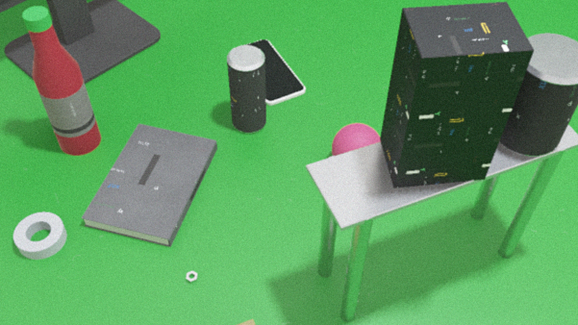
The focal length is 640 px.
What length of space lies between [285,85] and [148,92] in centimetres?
21.9

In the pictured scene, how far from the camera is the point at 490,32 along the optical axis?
52.9 centimetres

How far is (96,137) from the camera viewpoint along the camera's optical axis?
95.1 cm

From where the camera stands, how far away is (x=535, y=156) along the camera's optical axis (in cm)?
66.1

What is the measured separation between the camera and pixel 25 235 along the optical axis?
0.837 meters

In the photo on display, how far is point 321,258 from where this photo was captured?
78.8 centimetres

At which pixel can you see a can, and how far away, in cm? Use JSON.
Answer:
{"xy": [247, 87], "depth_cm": 90.5}

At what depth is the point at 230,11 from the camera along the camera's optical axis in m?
1.178

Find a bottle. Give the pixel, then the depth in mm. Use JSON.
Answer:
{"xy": [61, 87], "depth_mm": 848}

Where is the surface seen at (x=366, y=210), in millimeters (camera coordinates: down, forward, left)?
(46, 620, -76)

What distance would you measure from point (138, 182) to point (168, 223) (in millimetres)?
86

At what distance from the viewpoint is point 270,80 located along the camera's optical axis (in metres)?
1.046

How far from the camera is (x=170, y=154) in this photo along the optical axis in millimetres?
928

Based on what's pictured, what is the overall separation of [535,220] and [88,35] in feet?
2.573

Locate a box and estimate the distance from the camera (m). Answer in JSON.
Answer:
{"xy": [451, 91], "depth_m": 0.541}

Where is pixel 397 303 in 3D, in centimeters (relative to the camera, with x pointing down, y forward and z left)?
(17.6, 79.6, -13.6)
